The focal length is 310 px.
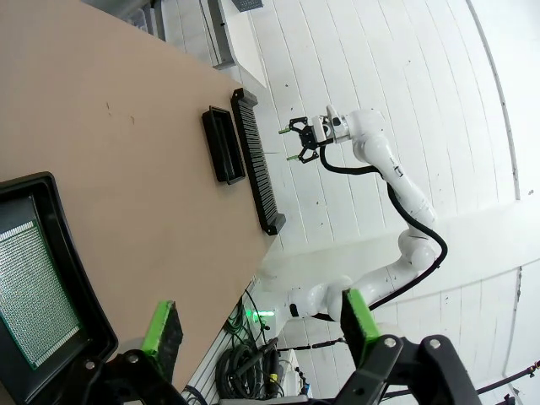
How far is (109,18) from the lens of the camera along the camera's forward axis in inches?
14.51

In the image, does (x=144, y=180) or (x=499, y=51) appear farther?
(x=499, y=51)

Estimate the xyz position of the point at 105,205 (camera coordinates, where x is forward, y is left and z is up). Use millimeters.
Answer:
(335, 200, 2)

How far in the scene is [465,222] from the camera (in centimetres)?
190.2

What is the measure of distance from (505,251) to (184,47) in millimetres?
2972

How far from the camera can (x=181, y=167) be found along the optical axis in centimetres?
54.4

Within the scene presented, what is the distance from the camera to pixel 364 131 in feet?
2.953

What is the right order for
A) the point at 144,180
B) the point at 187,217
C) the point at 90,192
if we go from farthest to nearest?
the point at 187,217, the point at 144,180, the point at 90,192

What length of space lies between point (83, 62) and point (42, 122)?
119 millimetres

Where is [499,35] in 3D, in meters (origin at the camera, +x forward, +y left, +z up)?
(1.612, -1.806, 1.340)

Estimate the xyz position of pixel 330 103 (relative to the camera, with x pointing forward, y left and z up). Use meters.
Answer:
(2.010, -0.422, 0.718)

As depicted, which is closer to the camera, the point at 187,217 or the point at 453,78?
the point at 187,217

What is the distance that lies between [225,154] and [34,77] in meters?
0.538

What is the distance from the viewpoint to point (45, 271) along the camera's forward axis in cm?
23.0

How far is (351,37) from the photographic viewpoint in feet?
6.185

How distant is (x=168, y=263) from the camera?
17.50 inches

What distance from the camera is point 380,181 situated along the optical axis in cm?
198.8

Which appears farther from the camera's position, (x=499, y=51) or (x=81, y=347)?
(x=499, y=51)

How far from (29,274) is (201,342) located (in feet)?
1.084

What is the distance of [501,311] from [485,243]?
0.738 meters

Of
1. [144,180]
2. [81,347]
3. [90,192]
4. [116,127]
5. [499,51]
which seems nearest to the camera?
[81,347]

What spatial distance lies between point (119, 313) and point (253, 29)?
2.222 metres

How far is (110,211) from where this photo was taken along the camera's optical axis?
343 mm
